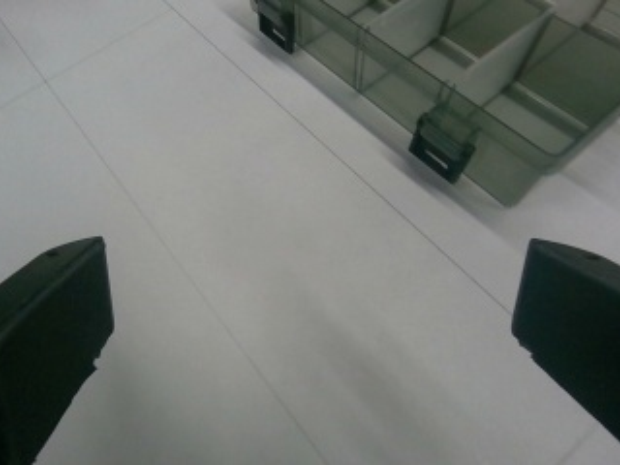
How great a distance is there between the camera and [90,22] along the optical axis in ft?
0.85

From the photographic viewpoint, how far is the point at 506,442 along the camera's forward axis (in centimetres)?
15.7

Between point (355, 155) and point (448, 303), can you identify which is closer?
point (448, 303)

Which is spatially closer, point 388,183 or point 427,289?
point 427,289

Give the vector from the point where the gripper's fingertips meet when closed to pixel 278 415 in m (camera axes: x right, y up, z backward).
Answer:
(-0.011, -0.064, -0.048)

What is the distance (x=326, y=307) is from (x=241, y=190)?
0.231 ft

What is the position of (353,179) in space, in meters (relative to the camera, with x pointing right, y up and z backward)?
(0.020, 0.026, -0.205)

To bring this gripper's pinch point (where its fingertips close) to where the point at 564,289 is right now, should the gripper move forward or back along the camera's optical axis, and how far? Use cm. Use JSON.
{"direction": "back", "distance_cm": 2.9}

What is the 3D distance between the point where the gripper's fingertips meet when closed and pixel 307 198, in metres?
0.09

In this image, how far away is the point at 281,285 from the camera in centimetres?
18.3

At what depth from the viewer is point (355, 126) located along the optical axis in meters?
0.22

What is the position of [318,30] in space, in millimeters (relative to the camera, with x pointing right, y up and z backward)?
(4, 103, -214)

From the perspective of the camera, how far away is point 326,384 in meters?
0.17

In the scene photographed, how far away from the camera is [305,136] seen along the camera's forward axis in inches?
8.55

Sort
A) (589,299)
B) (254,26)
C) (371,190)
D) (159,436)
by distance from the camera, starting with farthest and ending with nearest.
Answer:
(254,26) > (371,190) > (159,436) > (589,299)

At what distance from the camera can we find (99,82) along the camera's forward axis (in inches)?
9.35

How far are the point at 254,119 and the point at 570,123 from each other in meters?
0.16

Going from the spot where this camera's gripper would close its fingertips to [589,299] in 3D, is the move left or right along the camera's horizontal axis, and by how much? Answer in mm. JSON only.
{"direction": "right", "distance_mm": 50}

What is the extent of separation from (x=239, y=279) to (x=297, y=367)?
45 millimetres

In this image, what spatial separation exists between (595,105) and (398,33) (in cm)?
10.2

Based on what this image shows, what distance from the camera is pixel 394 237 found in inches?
7.56

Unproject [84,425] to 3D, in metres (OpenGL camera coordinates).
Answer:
(-0.089, -0.077, -0.159)

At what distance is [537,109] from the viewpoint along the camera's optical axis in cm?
22.0

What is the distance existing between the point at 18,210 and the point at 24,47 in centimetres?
12.4

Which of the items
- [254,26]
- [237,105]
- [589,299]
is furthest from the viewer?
[254,26]

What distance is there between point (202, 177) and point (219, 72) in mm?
71

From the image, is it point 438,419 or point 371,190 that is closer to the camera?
point 438,419
